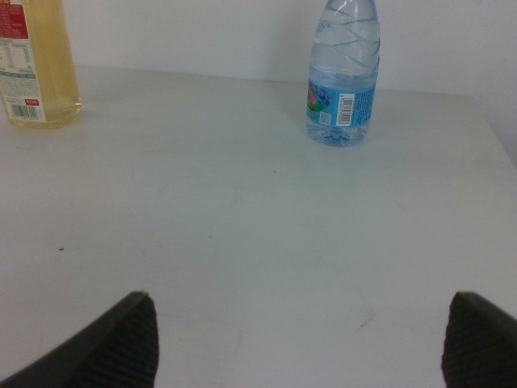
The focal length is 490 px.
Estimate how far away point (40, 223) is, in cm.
35.6
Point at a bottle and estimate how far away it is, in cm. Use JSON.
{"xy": [345, 60], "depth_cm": 44.0}
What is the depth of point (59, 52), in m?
0.458
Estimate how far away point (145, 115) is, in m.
0.520
